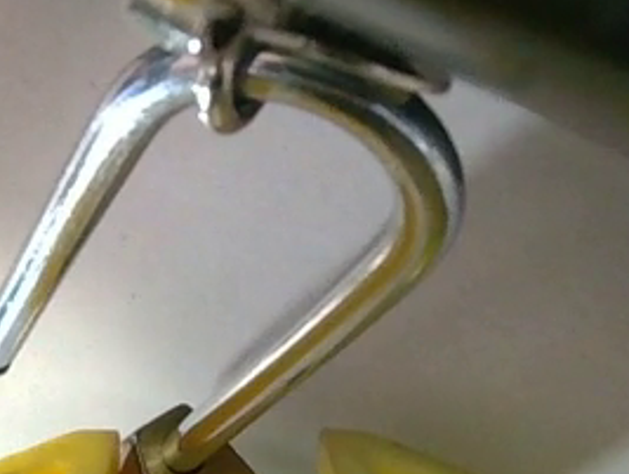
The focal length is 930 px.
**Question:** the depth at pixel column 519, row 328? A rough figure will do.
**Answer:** The depth is 4 in.

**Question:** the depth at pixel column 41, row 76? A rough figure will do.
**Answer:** The depth is 5 in.

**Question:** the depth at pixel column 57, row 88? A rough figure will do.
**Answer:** The depth is 5 in.

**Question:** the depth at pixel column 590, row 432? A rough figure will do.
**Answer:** The depth is 4 in.

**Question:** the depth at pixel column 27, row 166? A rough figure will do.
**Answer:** The depth is 5 in.

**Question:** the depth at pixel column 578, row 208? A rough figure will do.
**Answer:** The depth is 4 in.

